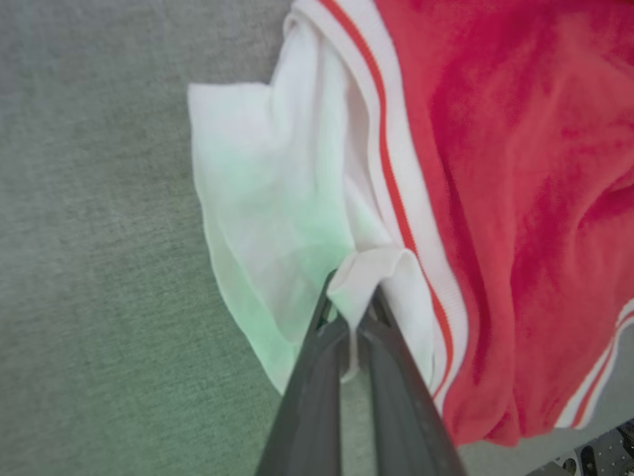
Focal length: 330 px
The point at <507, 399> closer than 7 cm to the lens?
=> no
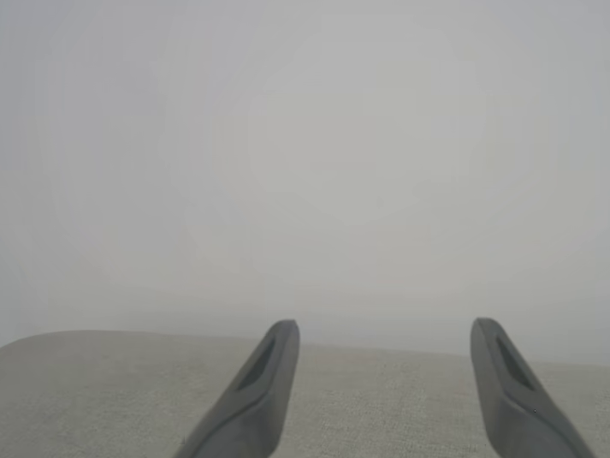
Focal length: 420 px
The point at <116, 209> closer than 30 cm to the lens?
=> no
